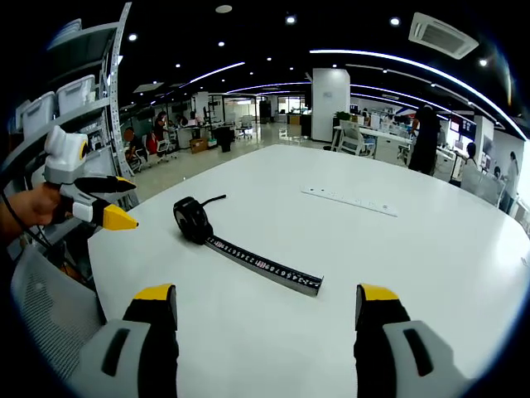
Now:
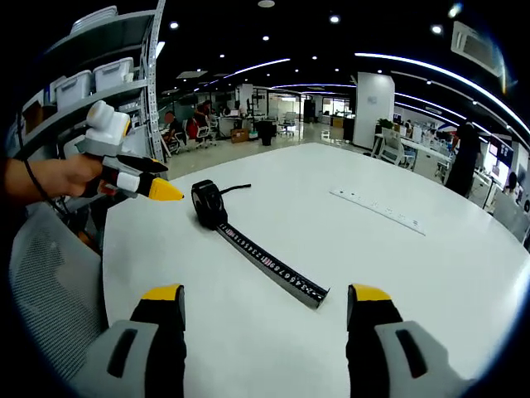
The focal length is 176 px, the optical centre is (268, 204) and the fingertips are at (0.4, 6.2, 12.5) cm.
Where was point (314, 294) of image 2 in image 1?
[311, 284]
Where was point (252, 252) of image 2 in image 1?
[246, 258]
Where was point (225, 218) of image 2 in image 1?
[211, 231]
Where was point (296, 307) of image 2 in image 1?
[297, 298]
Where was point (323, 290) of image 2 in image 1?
[317, 279]
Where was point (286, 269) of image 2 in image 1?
[281, 268]
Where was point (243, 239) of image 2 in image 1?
[233, 248]
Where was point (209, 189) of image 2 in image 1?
[193, 206]
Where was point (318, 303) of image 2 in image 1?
[316, 290]
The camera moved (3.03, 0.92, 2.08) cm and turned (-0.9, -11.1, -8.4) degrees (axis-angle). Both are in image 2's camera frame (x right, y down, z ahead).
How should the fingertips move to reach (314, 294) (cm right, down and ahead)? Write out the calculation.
In image 1: (311, 284)
Lens distortion: too large to triangulate
Depth by eye ≈ 19.7 cm
Right of the camera ≈ 5.9 cm
Down from the camera ≈ 11.5 cm
From the fingertips = (right, down, depth) − fingertips = (5.9, 11.5, 19.7) − (0.4, 6.2, 12.5) = (5.5, 5.3, 7.2) cm
Between the fingers? no
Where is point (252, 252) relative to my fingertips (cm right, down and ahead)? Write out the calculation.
In image 1: (246, 258)
Lens distortion: too large to triangulate
Depth by eye ≈ 27.1 cm
Right of the camera ≈ -2.4 cm
Down from the camera ≈ 7.6 cm
From the fingertips = (right, down, depth) − fingertips = (-2.4, 7.6, 27.1) − (0.4, 6.2, 12.5) = (-2.8, 1.4, 14.6) cm
Between the fingers? no
